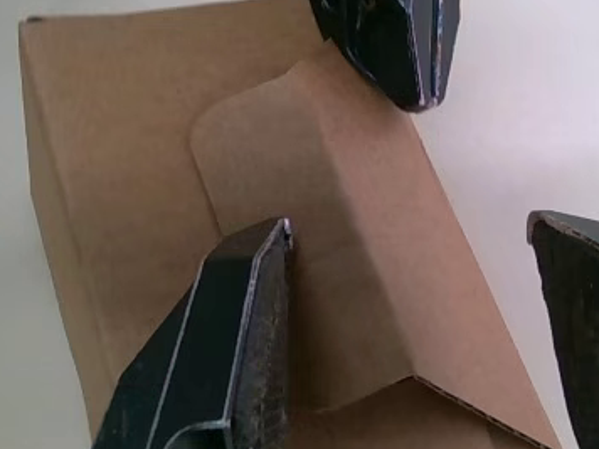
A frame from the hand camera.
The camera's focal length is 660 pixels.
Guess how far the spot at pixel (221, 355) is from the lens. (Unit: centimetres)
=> 6.7
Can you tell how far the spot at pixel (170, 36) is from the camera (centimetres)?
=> 11.9
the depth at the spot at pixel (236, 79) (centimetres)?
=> 11.7
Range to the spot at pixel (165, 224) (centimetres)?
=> 10.4
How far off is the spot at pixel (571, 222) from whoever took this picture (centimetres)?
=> 9.3
